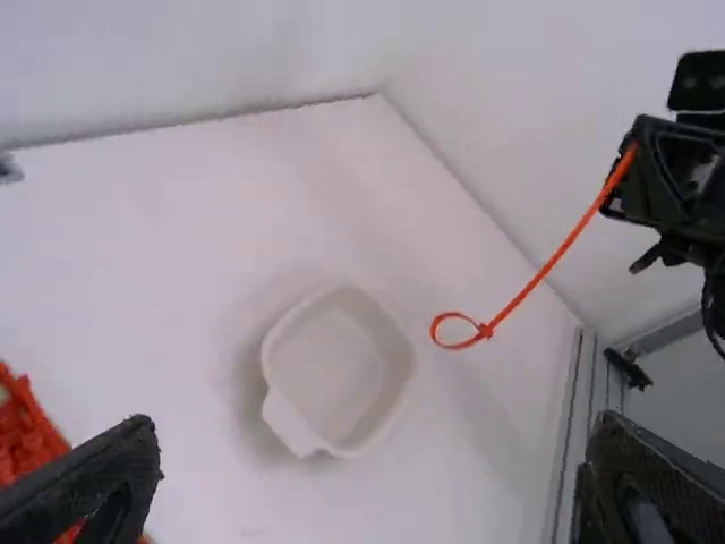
Sideways move to line up with the shallow white dish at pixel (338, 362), please. Report lengths in meters.
Answer: left 0.038 m
Looking down the gripper's axis, how far ahead of the tips is the shallow white dish? Report lengths in meters.
Answer: approximately 0.321 m
